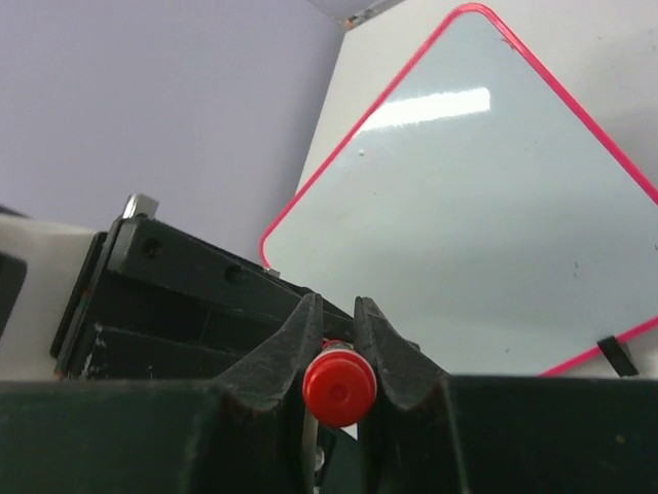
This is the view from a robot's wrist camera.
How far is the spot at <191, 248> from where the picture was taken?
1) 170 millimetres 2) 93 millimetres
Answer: 1
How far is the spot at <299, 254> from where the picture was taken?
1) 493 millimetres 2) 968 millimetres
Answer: 1
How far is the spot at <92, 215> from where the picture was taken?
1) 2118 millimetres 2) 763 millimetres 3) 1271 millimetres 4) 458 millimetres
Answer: 2
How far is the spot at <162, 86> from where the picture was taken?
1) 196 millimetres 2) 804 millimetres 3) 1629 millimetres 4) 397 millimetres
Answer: 2
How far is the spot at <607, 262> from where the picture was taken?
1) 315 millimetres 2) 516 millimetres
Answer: 1
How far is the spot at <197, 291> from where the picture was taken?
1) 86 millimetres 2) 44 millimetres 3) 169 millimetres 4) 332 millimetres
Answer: 3
